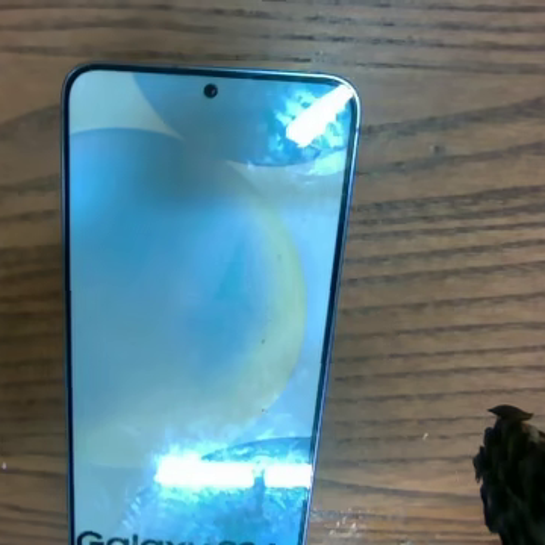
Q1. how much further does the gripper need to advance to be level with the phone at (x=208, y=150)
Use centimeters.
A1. 5.5 centimeters

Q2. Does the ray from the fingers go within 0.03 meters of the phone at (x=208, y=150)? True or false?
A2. false

